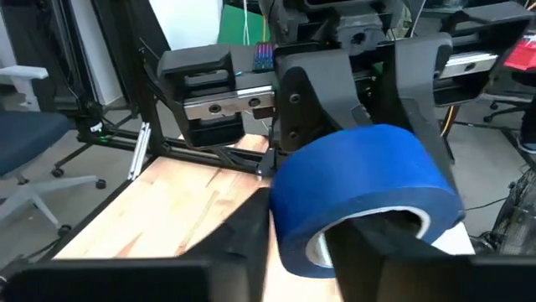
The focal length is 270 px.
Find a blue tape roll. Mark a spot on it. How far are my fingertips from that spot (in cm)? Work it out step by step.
Where the fingertips would meet: pixel (298, 197), depth ~ 10.9 cm
Blue tape roll: pixel (363, 172), depth ~ 7.5 cm
Forward = object depth - fingertip depth = 7.5 - 10.9 = -3.4 cm
Right of the fingertips ~ 1.5 cm
Down from the fingertips ~ -1.3 cm
Distance = sqrt(forward**2 + right**2 + down**2) = sqrt((-3.4)**2 + 1.5**2 + (-1.3)**2) = 3.9 cm
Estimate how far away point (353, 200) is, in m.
0.072
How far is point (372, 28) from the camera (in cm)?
13.0
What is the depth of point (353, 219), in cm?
7.6
